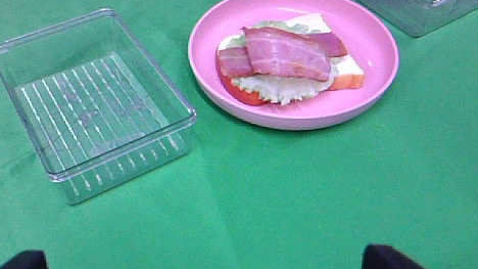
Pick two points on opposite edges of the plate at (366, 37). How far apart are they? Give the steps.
Real size ≈ 20.7 cm
Edge pixels: (189, 57), (397, 57)
Size in pixels = 397 - 189 = 208 px
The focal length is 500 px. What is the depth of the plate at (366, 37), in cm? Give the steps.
Depth = focal length × real size / size in pixels = 500 × 20.7 / 208 = 49.8 cm
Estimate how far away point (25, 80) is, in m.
0.53
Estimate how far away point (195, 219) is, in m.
0.42
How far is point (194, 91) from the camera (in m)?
0.52
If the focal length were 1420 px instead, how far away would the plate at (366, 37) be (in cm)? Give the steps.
Depth = focal length × real size / size in pixels = 1420 × 20.7 / 208 = 141.3 cm
